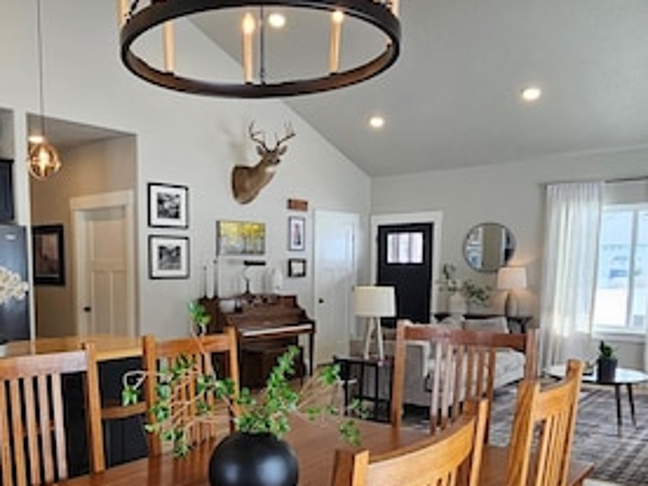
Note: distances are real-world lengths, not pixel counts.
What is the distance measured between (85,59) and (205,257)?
224 cm

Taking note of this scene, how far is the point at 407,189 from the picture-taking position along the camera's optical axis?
30.2 feet

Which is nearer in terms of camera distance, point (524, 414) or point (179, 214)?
point (524, 414)

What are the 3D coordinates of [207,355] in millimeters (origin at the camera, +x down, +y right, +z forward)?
(405, -421, 2169)

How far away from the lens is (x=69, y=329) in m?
6.74

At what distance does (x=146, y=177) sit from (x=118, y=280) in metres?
1.09

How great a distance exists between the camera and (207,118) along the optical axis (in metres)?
6.77

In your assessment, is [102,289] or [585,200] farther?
[585,200]

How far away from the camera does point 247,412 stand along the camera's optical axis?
1517mm

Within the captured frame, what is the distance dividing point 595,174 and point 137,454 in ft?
21.1

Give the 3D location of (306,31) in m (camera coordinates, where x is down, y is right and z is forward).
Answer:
(-1.94, -0.24, 6.40)

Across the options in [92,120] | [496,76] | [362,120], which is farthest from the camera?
[362,120]

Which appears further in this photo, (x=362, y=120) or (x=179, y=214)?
(x=362, y=120)

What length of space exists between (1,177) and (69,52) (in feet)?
4.05

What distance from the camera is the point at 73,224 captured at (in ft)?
21.8

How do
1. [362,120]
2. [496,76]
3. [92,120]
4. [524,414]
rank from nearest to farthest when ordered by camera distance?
[524,414] → [92,120] → [496,76] → [362,120]

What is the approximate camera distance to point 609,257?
26.0ft

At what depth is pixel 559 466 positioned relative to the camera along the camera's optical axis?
1.52 metres

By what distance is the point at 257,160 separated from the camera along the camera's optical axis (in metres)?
7.28

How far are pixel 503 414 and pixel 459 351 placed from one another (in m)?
3.50

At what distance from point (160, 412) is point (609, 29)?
5.56m

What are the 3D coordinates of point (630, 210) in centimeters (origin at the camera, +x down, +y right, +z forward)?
(-27, 330, 786)

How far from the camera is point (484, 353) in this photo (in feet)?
7.87
